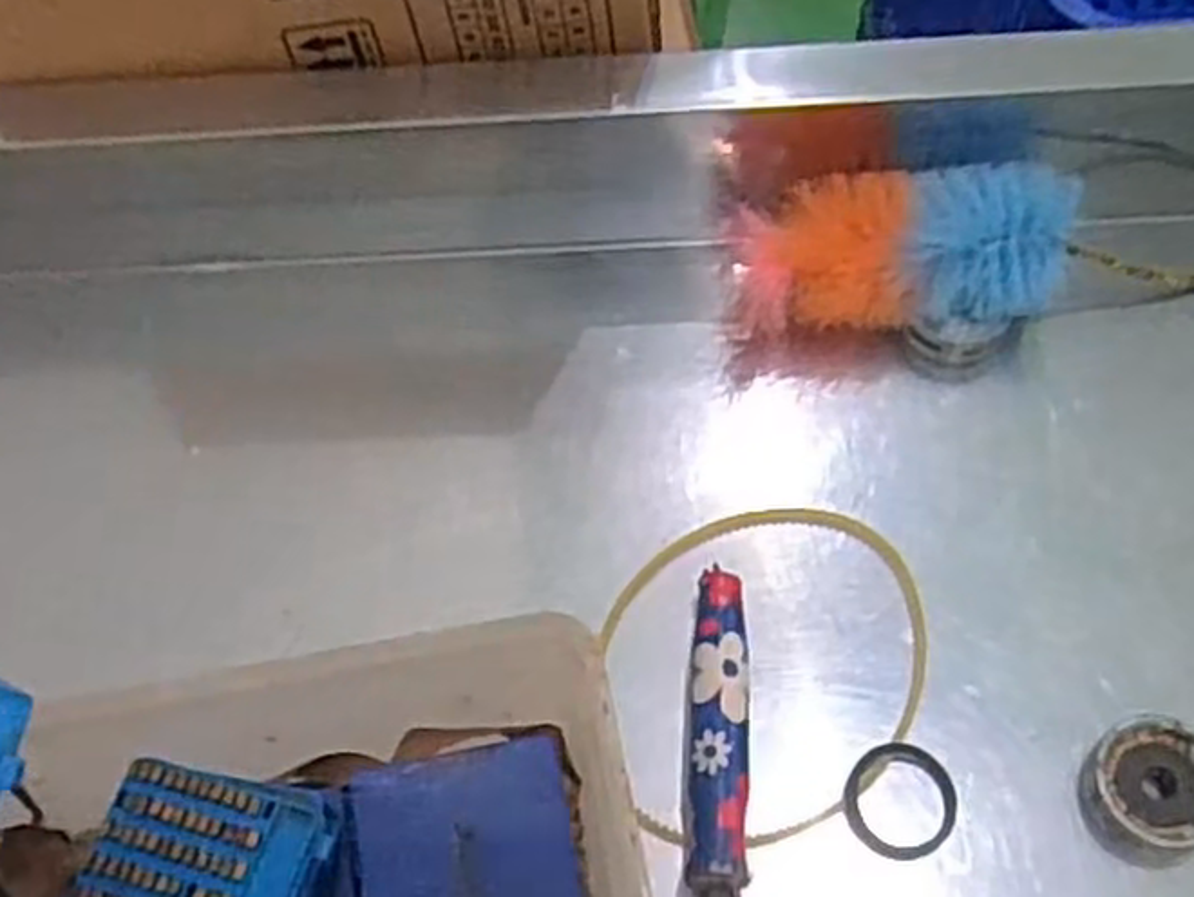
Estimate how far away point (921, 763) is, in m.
0.47
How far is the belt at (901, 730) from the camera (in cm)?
50.2
